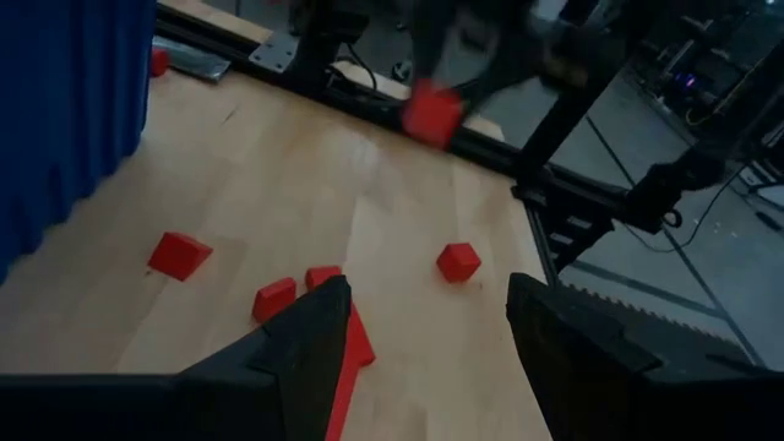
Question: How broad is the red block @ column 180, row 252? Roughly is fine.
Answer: My estimate is 34 mm.

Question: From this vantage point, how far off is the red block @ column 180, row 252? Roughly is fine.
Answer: That's 305 mm.

